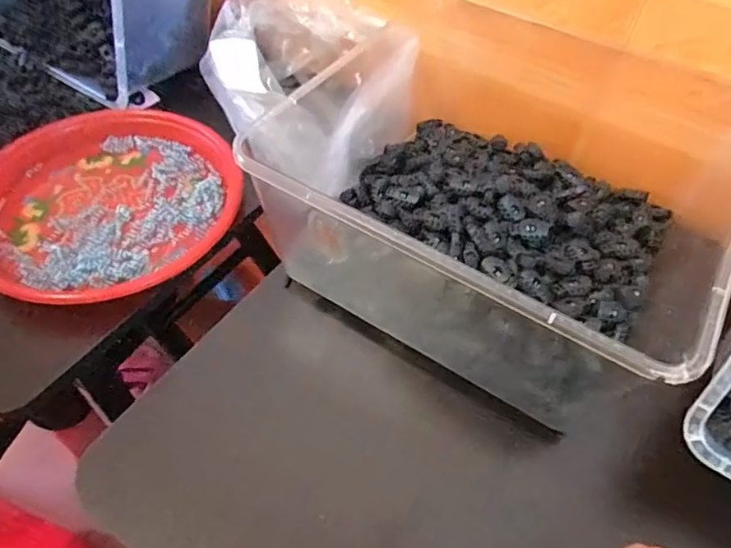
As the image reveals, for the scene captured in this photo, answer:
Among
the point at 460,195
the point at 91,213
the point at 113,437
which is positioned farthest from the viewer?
the point at 91,213

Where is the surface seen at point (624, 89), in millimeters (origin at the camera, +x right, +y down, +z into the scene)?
(228, -163, 487)

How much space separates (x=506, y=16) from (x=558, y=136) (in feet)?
0.418

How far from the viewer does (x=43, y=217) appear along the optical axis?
0.499m

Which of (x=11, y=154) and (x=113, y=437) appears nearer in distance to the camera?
(x=113, y=437)

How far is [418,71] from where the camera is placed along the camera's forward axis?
0.561m

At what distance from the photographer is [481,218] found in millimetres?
416

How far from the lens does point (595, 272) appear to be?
40.1cm

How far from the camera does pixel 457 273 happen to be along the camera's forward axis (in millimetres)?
303

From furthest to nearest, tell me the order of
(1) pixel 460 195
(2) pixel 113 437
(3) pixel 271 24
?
(3) pixel 271 24, (1) pixel 460 195, (2) pixel 113 437

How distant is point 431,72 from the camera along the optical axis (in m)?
0.563

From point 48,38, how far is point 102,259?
0.316m

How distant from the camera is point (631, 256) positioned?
16.78 inches

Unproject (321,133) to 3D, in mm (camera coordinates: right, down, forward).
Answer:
(-43, -139, 539)

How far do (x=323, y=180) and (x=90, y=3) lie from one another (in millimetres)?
391

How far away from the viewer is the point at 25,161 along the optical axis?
542 millimetres

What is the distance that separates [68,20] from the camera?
0.621 metres

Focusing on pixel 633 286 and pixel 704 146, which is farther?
pixel 704 146

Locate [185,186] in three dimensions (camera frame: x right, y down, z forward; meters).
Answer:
(-0.176, -0.085, 0.527)

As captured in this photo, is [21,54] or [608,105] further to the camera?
[21,54]

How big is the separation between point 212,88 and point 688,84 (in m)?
0.433

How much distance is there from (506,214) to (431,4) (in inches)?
9.58

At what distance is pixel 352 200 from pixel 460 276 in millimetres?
216
